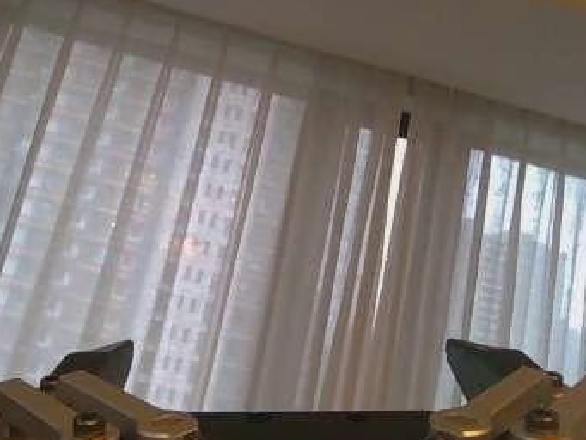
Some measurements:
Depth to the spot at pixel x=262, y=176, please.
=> 97.6 inches
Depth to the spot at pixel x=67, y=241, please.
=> 89.7 inches
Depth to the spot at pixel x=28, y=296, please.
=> 87.2 inches
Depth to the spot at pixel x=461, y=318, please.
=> 101.1 inches
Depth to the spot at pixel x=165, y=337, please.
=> 90.3 inches
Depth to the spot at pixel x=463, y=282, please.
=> 102.3 inches
